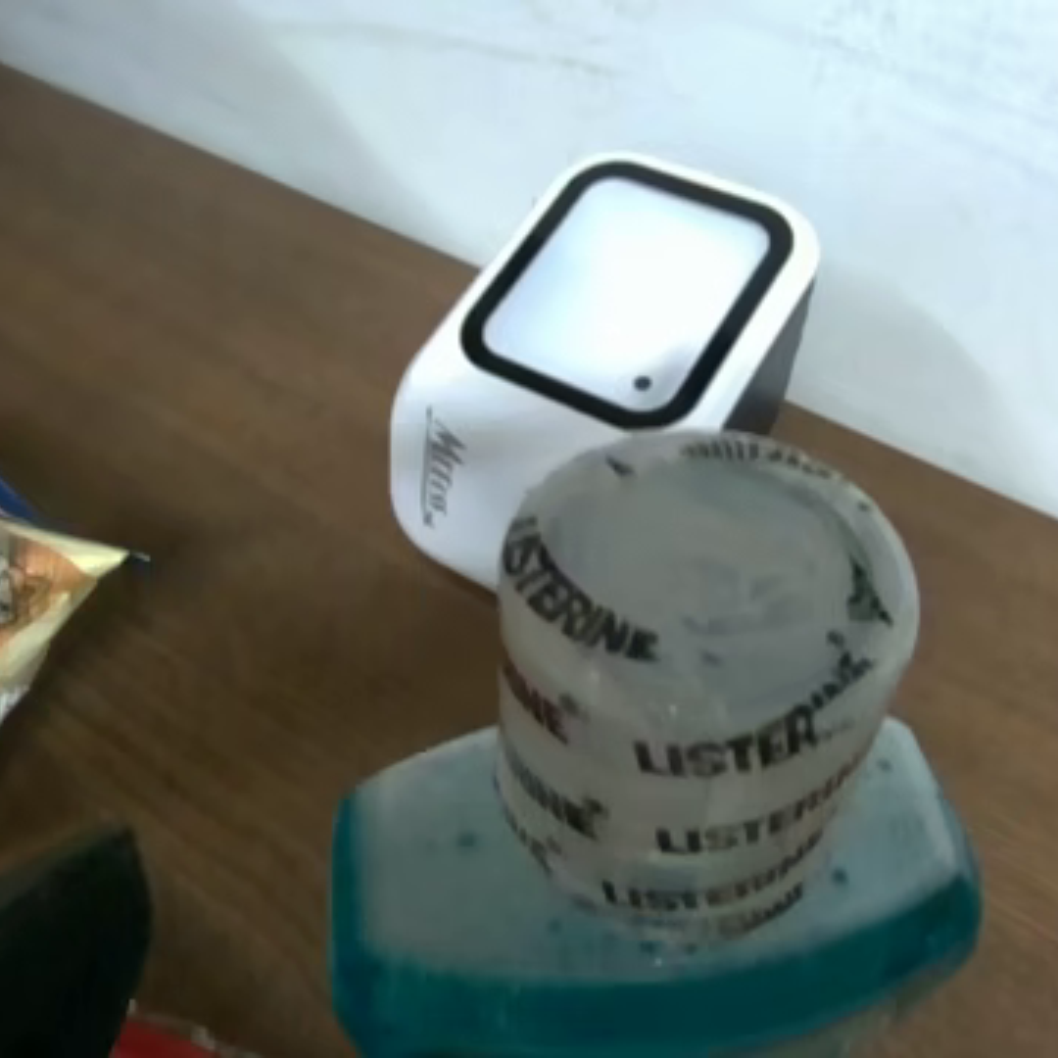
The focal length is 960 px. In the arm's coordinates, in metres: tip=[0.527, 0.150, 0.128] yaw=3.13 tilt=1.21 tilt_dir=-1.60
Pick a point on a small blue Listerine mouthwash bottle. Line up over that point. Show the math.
Small blue Listerine mouthwash bottle: pixel (656, 877)
Spot straight below the gripper: (603, 876)
Error right in the picture ≈ 0.004 m
Error up in the picture ≈ -0.008 m
Picture right, in the arm's axes = (cos(yaw), sin(yaw)) = (cos(3.13), sin(3.13)) = (-1.000, 0.012)
Picture up, in the arm's axes = (-sin(yaw), cos(yaw)) = (-0.012, -1.000)
Move = error right · picture right + error up · picture up = 0.004 · (-1.000, 0.012) + (-0.008) · (-0.012, -1.000) = (-0.004, 0.008) m
Target = tip + move = (0.527, 0.150) + (-0.004, 0.008) = (0.523, 0.158) m
Distance to move = √((-0.004)² + 0.008²) = 0.009 m
Lined up to begin with (within 0.02 m)? 0.009 < 0.02, so yes
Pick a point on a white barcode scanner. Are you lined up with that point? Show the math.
White barcode scanner: pixel (618, 333)
Spot straight below the gripper: (603, 876)
Error right in the picture ≈ 0.006 m
Error up in the picture ≈ 0.186 m
Picture right, in the arm's axes = (cos(yaw), sin(yaw)) = (cos(3.13), sin(3.13)) = (-1.000, 0.012)
Picture up, in the arm's axes = (-sin(yaw), cos(yaw)) = (-0.012, -1.000)
Move = error right · picture right + error up · picture up = 0.006 · (-1.000, 0.012) + 0.186 · (-0.012, -1.000) = (-0.008, -0.186) m
Target = tip + move = (0.527, 0.150) + (-0.008, -0.186) = (0.519, -0.036) m
Distance to move = √((-0.008)² + (-0.186)²) = 0.186 m
Lined up (within 0.02 m)? 0.186 ≥ 0.02, so no
